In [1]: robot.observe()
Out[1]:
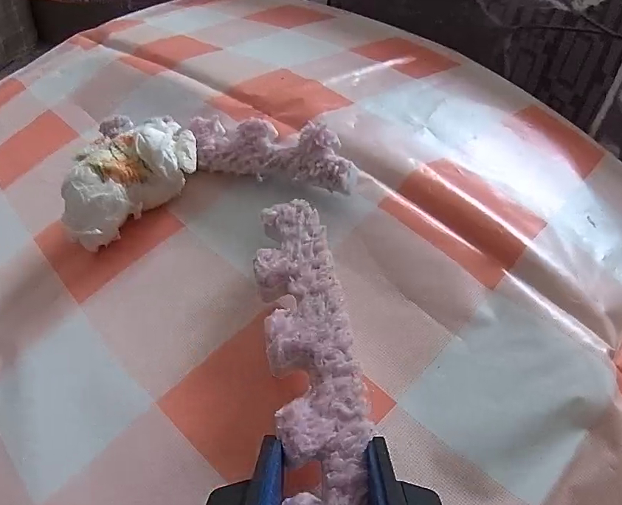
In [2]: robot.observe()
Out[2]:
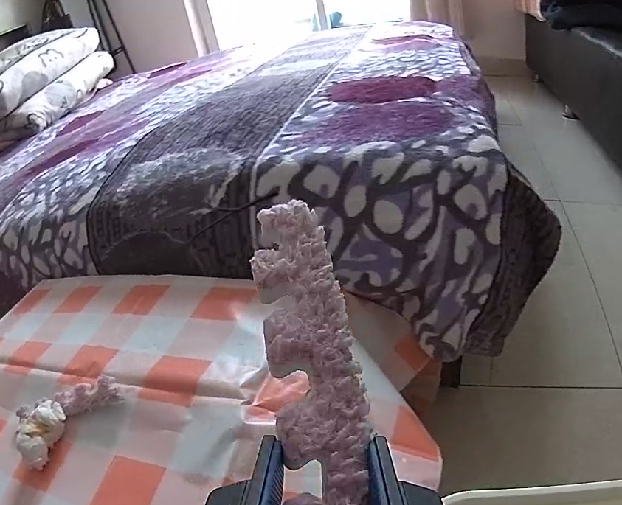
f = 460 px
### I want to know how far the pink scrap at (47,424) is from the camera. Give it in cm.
34.0

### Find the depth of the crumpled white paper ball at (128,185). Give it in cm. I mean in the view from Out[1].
17.4

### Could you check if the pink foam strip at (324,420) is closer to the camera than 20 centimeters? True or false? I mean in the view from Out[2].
True

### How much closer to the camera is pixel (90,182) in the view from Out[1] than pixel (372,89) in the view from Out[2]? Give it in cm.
54.2

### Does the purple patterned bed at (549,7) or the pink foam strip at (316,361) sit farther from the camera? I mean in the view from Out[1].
purple patterned bed

